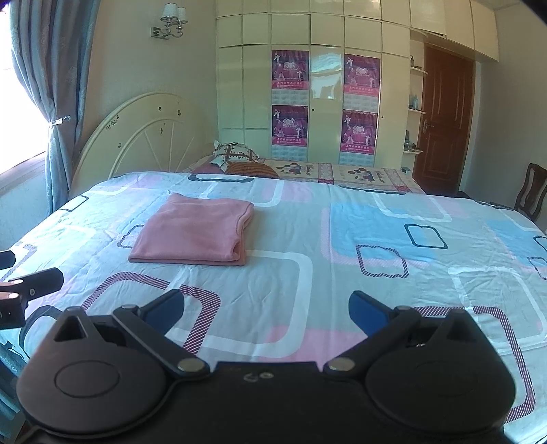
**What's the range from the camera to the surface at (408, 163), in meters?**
In camera coordinates, the surface at (408, 163) has a depth of 2.768 m.

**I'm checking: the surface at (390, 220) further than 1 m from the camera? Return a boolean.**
False

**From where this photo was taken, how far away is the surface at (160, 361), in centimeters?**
The surface at (160, 361) has a depth from the camera of 5.7 cm.

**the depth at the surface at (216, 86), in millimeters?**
The surface at (216, 86) lies at roughly 2394 mm from the camera.

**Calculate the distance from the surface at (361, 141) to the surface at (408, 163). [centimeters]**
As the crow flies, the surface at (361, 141) to the surface at (408, 163) is 80.8 cm.

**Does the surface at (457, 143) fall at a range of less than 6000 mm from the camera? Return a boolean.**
True

